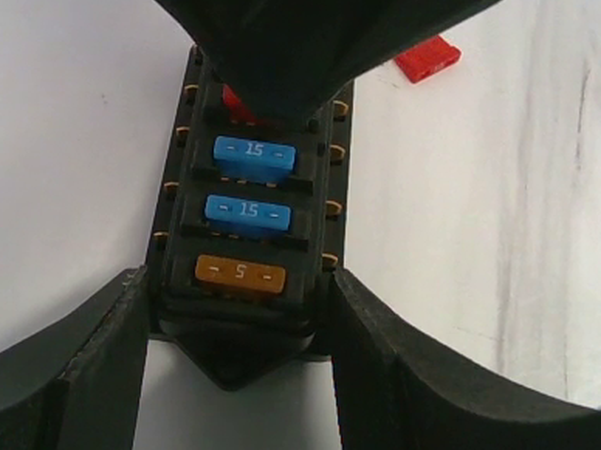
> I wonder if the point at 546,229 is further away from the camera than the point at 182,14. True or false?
true
